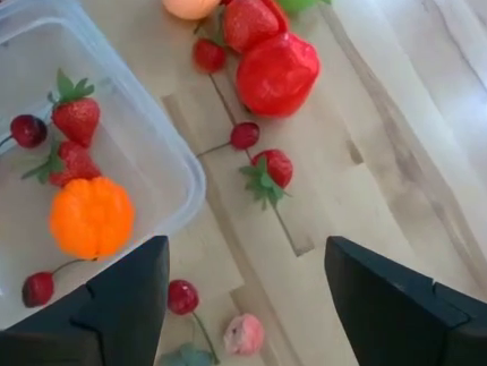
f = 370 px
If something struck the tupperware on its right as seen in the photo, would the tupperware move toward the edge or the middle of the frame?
The edge.
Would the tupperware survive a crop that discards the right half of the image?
Yes.
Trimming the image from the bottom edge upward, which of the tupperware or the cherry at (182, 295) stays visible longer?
The tupperware.
